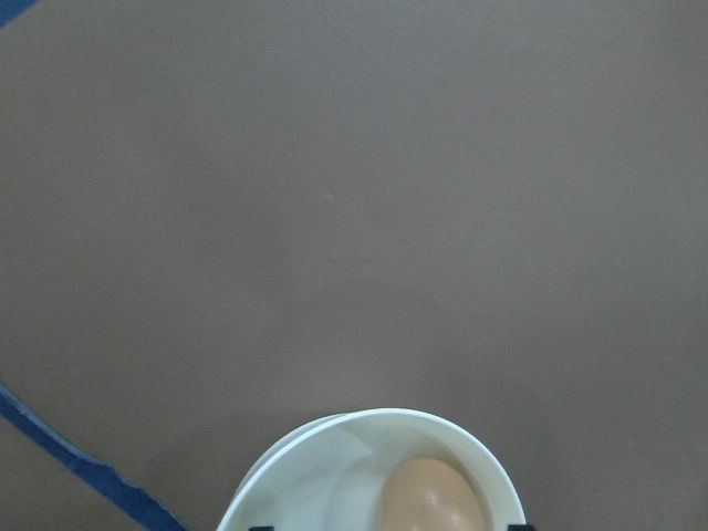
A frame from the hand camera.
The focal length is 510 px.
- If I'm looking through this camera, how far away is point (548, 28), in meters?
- 0.270 meters
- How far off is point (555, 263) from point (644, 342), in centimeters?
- 7.0 centimeters
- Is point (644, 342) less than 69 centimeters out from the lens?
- yes
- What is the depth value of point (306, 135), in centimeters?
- 22.7 centimeters
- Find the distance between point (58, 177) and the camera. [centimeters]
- 19.6 centimeters
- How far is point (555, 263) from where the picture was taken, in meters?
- 0.264 meters
